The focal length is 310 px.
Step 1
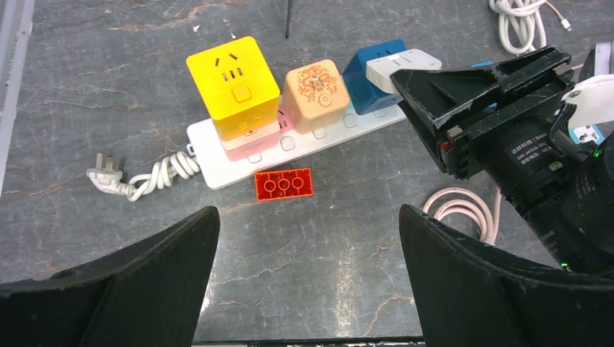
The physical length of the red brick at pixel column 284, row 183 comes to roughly 6.6 centimeters.
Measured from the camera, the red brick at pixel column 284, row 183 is 36.7 centimeters away.
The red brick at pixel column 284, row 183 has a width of 3.2 centimeters.
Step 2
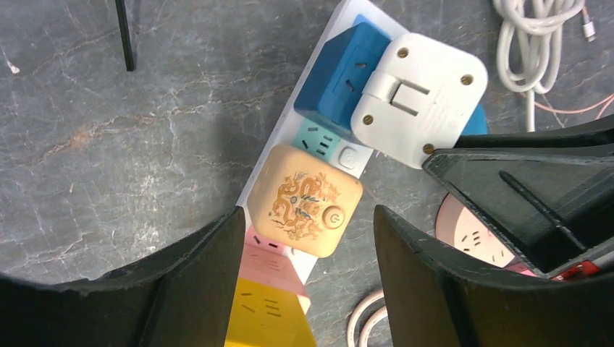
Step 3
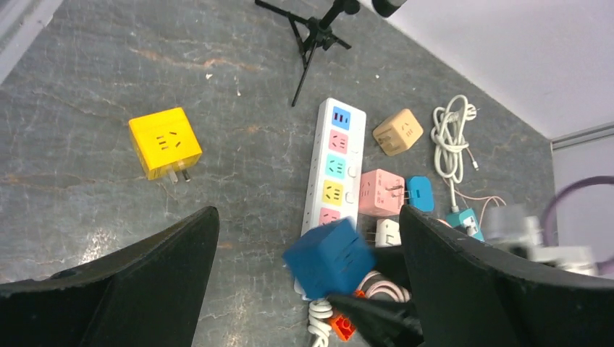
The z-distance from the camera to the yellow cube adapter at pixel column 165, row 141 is 33.9 centimeters.
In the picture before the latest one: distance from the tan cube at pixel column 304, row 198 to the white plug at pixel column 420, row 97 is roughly 8.5 centimeters
